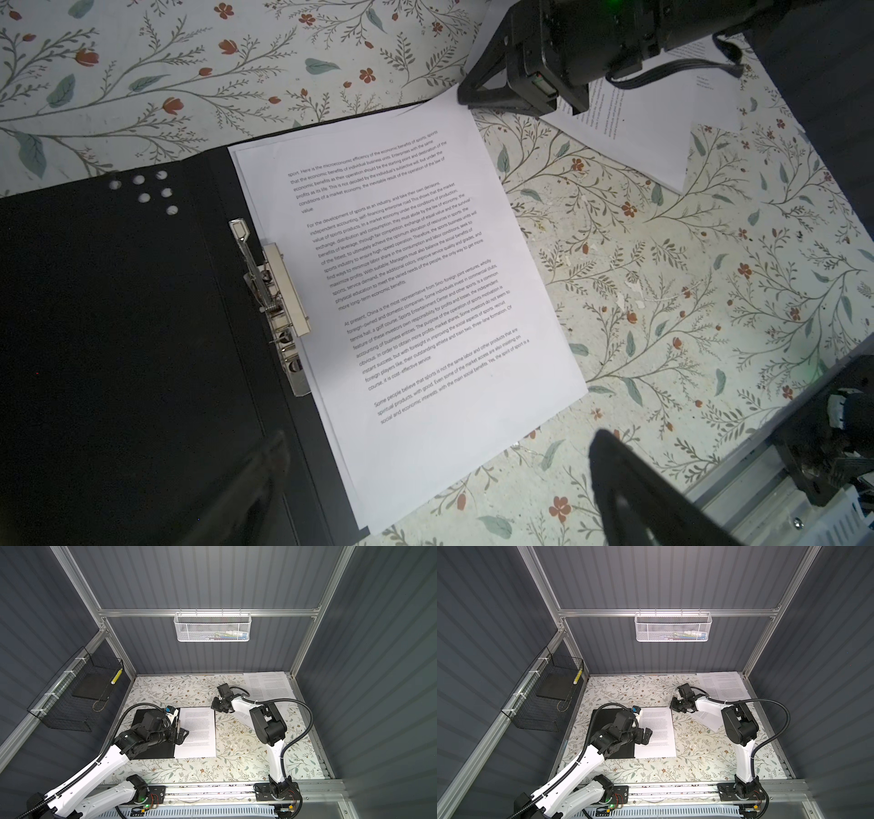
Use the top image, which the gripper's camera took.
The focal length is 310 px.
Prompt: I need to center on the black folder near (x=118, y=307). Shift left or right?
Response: Pretty sure it's left.

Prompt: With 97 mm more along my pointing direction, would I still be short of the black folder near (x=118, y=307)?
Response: Yes.

